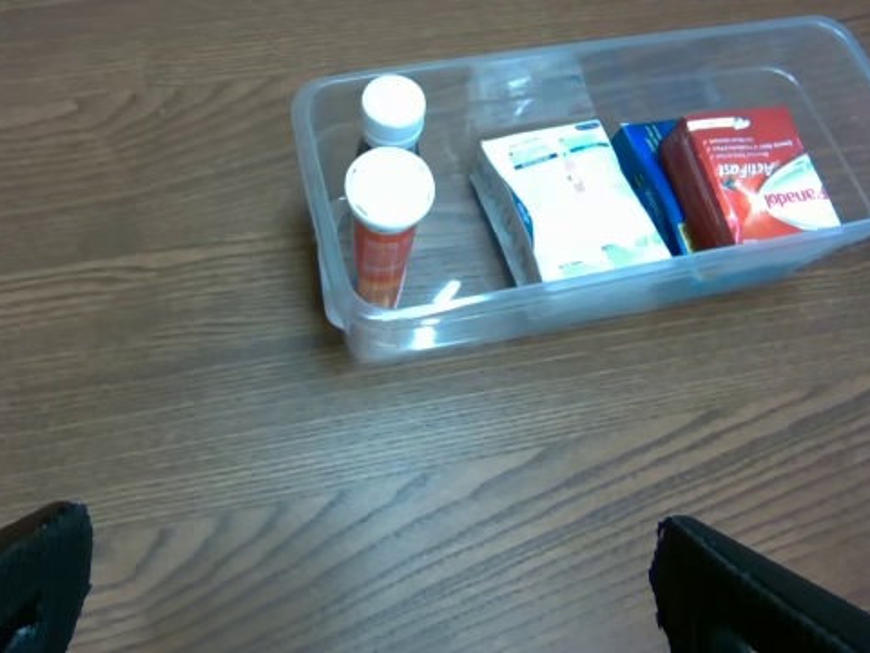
Operator: In the approach direction, what's the distance between the fingertips and the blue box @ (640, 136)? Use cm. Answer in JSON.
Robot: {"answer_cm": 31.7}
Operator: distance left right from fingers to the container @ (789, 62)? Use cm. Answer in JSON. Positive means right.
Robot: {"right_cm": 24.7}
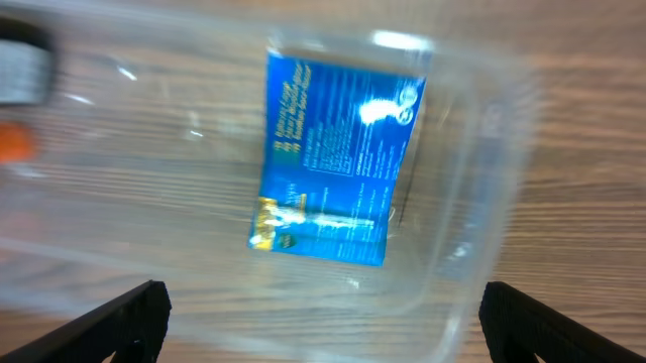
Operator: In the approach direction, what's the distance between the fingertips and the container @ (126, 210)? Use cm. Answer in JSON.
Robot: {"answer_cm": 13.9}
Operator: distance left right from fingers to the container? Use cm. Answer in JSON. Use signs: + is right.
Robot: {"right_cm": -14.5}
